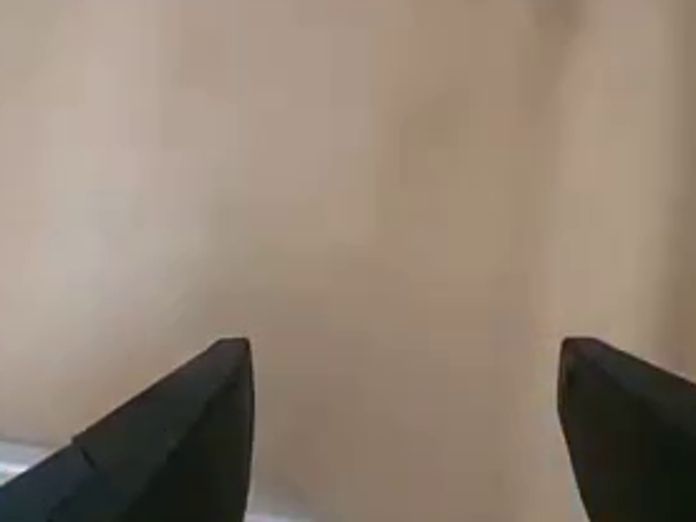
Is point <283, 437> farther from the camera than point <152, 414>? Write 1 for yes and 0 for no. -> 1
Is point <667, 452> farther from the camera than point <634, 223>? Write 1 for yes and 0 for no. -> 0
Tell me how far into the scene point <535, 422> sits, measured from the camera. Reply in plain English. -> Close to 0.242 m.
how far apart point <283, 437> and point <152, 414>
Reply in plain English. -> approx 0.148 m
Depth estimate for point <346, 377>, please. Reply in plain English. -> 0.232 m from the camera.
If I'm looking through this camera, how far away is point <424, 359>? Reply in plain English. -> Point <424, 359> sits about 0.237 m away.
